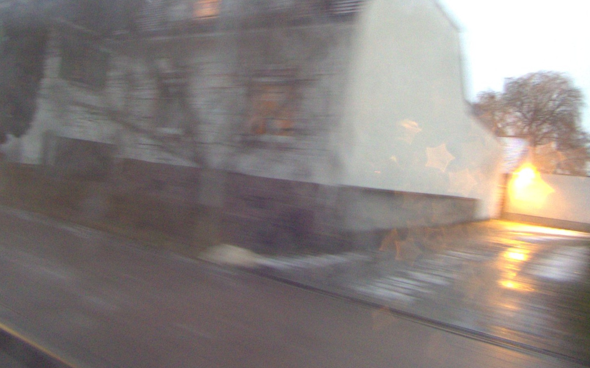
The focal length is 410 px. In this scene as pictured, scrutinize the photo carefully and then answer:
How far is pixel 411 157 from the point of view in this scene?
11938mm

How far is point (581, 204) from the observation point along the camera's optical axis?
79.3 ft

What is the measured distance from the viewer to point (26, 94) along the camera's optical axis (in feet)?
43.5

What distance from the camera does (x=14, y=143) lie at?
15705 millimetres

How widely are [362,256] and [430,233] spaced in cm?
593

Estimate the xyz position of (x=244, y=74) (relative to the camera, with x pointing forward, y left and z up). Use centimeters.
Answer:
(593, 75, 156)

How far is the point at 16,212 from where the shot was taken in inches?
297

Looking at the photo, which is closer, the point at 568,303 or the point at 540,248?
the point at 568,303

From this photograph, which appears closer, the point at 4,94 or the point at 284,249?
the point at 284,249

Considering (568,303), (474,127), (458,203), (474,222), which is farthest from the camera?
(474,222)

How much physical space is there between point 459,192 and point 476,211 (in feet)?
10.0

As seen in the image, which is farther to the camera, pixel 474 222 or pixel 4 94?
pixel 474 222

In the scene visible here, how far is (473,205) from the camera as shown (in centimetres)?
1843

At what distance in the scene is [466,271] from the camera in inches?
287

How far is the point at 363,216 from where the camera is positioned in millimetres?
9652

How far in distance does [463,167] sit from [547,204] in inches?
486

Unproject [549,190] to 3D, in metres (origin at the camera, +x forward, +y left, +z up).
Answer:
(25.09, -15.37, -0.42)

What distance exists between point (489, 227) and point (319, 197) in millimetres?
11405

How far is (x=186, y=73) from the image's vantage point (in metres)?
5.86

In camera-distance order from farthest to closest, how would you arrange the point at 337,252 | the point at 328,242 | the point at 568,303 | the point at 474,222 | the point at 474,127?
the point at 474,222 > the point at 474,127 > the point at 328,242 > the point at 337,252 > the point at 568,303

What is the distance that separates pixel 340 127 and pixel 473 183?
11649mm

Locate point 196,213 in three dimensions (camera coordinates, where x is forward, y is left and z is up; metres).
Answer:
(5.83, 1.43, -0.41)

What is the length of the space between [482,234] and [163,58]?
12146mm
